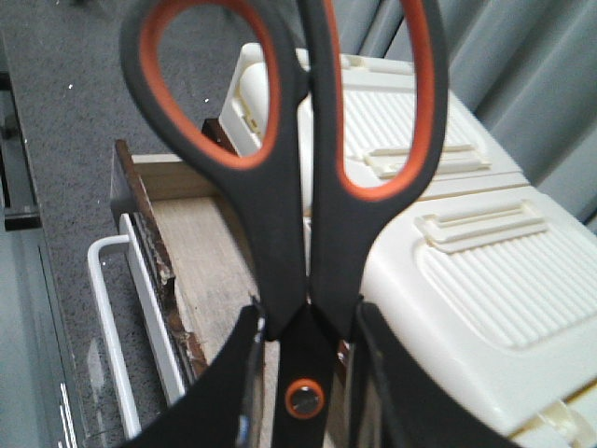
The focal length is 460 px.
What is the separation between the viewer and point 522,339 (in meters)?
0.250

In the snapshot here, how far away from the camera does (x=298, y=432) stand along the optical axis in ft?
0.404

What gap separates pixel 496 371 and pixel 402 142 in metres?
0.196

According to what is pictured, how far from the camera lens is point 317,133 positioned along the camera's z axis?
111mm

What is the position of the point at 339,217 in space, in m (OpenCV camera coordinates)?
(0.009, 0.001, 0.113)

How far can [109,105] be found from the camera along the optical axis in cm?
68.8

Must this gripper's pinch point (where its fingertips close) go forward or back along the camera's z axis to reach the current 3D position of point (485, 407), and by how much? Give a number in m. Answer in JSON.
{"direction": "forward", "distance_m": 0.096}

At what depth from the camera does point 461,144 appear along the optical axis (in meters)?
0.398

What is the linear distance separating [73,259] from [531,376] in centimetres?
44.5

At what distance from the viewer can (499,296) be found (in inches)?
10.77

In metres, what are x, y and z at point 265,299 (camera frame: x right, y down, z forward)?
(-0.009, 0.021, 0.111)

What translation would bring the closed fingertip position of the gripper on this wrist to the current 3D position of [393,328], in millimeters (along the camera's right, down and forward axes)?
(49, 30, 134)

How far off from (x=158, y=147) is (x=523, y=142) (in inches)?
19.54

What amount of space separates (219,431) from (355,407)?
0.127ft

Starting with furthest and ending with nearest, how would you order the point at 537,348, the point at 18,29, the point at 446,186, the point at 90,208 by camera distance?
the point at 18,29 > the point at 90,208 > the point at 446,186 > the point at 537,348

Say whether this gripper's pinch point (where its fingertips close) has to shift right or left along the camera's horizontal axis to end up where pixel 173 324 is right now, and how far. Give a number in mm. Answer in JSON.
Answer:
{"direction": "left", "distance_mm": 82}

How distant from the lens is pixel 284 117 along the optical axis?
0.348 ft

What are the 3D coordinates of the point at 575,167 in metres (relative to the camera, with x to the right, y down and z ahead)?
(0.290, -0.050, 0.490)

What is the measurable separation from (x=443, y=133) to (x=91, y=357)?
418mm

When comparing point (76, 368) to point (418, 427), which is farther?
point (76, 368)

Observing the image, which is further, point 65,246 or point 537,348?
point 65,246

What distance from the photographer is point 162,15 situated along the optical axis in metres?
0.101

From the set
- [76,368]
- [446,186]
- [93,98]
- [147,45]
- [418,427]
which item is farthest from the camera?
[93,98]

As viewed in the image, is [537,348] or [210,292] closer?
[537,348]

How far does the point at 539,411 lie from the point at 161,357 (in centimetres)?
21.0

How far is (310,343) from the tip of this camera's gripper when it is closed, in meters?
0.002

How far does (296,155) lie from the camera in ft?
0.347
